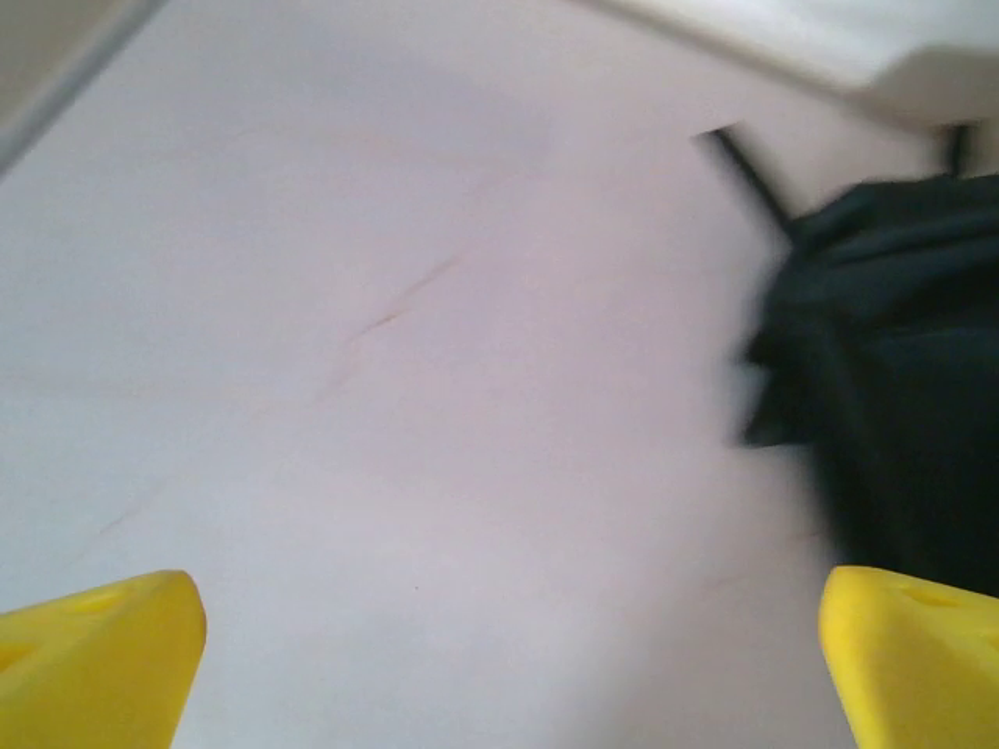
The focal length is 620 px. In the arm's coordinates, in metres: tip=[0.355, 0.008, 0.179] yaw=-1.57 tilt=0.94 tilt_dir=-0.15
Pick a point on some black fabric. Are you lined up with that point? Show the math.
Black fabric: pixel (876, 342)
Spot straight below the gripper: (429, 642)
Gap right in the picture ≈ 0.186 m
Gap up in the picture ≈ 0.120 m
Picture right, in the arm's axes = (cos(yaw), sin(yaw)) = (cos(-1.57), sin(-1.57)) = (0.001, -1.000)
Picture up, in the arm's axes = (-sin(yaw), cos(yaw)) = (1.000, 0.001)
Move = gap right × picture right + gap up × picture up = 0.186 × (0.001, -1.000) + 0.120 × (1.000, 0.001) = (0.120, -0.186) m
Goal = tip + move = (0.355, 0.008) + (0.120, -0.186) = (0.475, -0.178) m
Length of the move = √(0.120² + (-0.186)²) = 0.221 m
Lined up (within 0.02 m)? 0.221 ≥ 0.02, so no
